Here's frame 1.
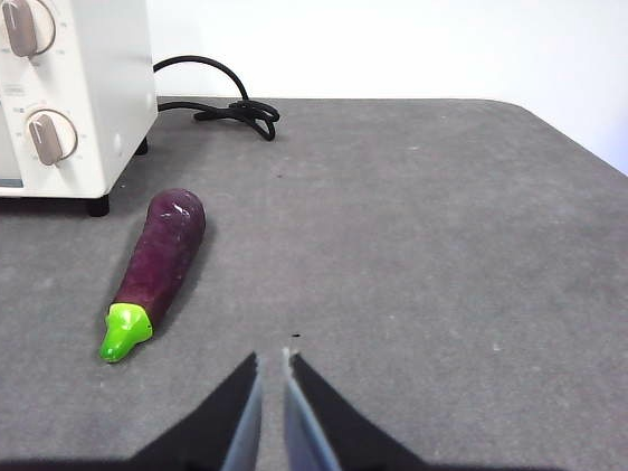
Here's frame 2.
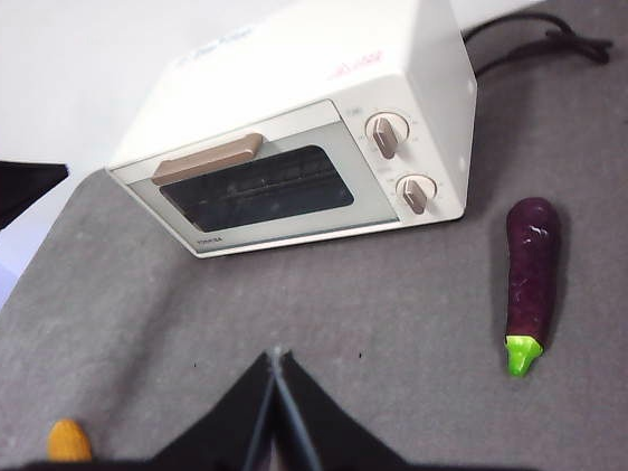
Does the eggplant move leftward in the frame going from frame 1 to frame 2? no
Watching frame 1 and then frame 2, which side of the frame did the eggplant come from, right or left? left
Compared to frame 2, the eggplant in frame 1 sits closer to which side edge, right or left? left
